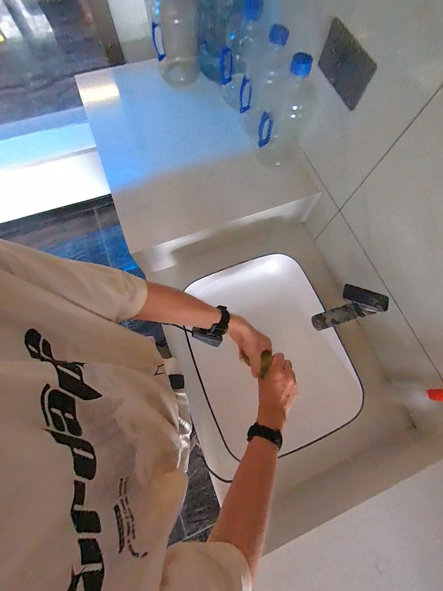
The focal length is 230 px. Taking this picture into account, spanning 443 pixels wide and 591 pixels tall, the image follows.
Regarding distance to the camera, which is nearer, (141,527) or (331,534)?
(141,527)

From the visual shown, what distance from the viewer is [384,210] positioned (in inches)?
26.41

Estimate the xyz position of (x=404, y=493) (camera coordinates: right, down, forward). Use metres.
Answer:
(0.488, 0.528, 0.625)

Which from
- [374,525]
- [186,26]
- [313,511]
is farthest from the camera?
[186,26]

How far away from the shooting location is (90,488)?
0.225m

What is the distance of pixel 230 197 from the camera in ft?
2.722

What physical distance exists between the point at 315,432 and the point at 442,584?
1.206 ft

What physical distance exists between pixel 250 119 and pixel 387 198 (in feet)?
1.687

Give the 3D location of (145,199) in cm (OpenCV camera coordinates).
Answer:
(-25.7, -32.6, 79.7)

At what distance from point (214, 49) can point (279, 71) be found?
1.181 ft

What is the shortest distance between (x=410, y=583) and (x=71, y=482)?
2.547 feet

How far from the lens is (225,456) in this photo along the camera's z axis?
2.131ft

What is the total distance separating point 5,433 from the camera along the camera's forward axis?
17.2cm

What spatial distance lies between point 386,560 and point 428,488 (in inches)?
7.68

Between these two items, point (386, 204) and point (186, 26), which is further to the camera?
point (186, 26)

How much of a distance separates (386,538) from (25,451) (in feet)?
2.798

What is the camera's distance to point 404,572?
0.528m

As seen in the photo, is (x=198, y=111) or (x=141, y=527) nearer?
(x=141, y=527)

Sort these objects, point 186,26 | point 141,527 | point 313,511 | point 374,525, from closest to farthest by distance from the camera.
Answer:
1. point 141,527
2. point 313,511
3. point 374,525
4. point 186,26

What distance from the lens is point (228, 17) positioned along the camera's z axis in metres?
0.712

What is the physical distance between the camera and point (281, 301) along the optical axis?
2.430 feet

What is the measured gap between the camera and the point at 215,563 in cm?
27.0

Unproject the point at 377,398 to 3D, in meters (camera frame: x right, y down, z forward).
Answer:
(0.469, 0.308, 0.704)
